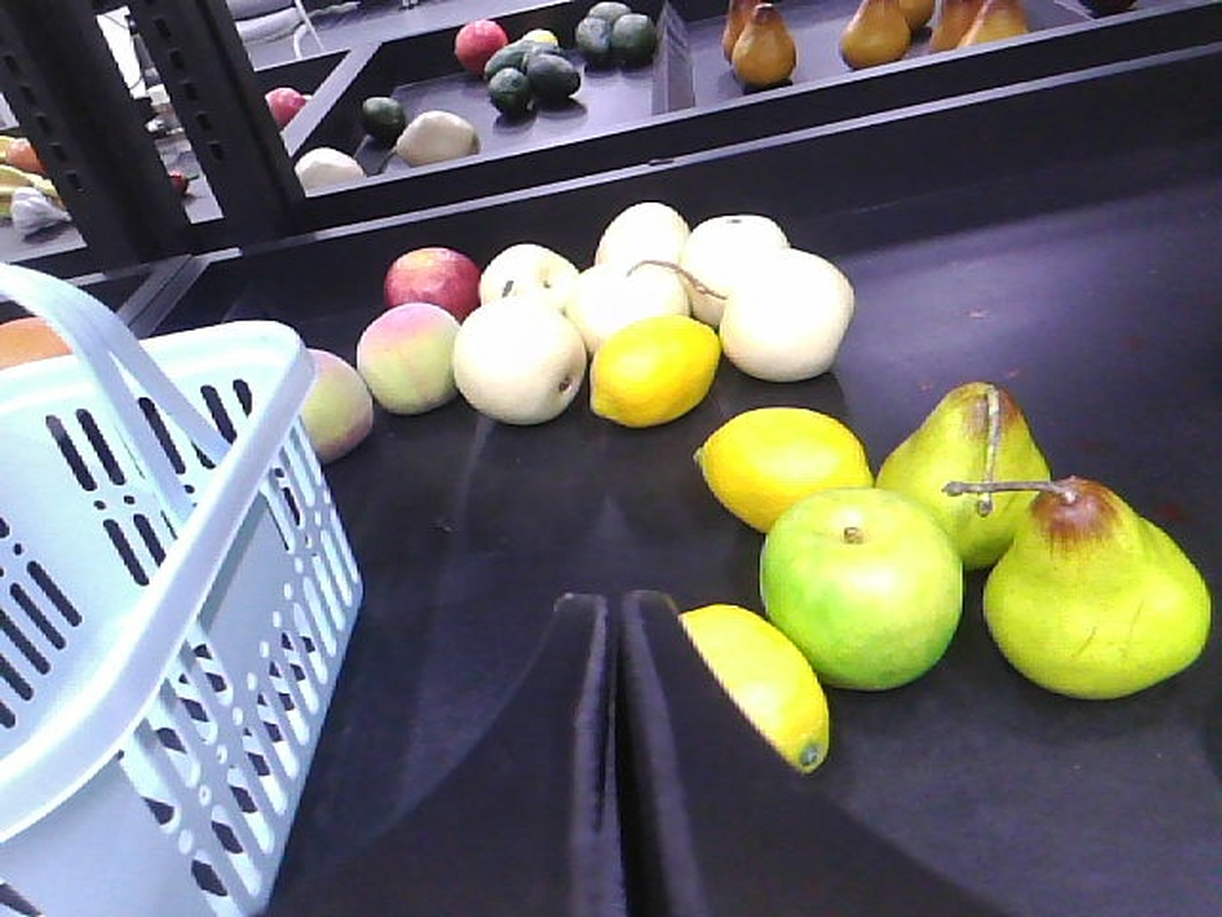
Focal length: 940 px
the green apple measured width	0.077 m
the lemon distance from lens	0.351 m
